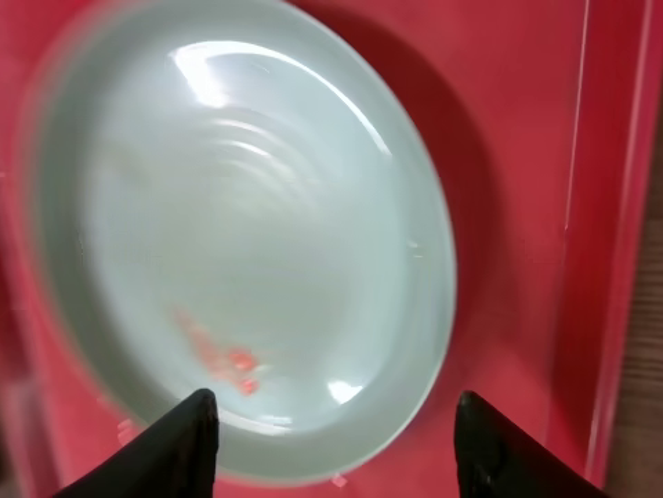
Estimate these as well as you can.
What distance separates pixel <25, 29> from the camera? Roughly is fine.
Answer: Looking through the camera, pixel <25, 29> is about 20 centimeters away.
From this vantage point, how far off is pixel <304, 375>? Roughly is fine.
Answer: The camera sees pixel <304, 375> at a depth of 18 centimeters.
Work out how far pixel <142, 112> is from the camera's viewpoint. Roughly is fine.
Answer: From the lens, pixel <142, 112> is about 18 centimeters away.
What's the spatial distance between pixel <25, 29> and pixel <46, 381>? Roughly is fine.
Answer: The 3D distance between pixel <25, 29> and pixel <46, 381> comes to 19 centimeters.
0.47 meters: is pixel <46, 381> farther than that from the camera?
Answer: no
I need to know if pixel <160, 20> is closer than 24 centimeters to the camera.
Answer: yes
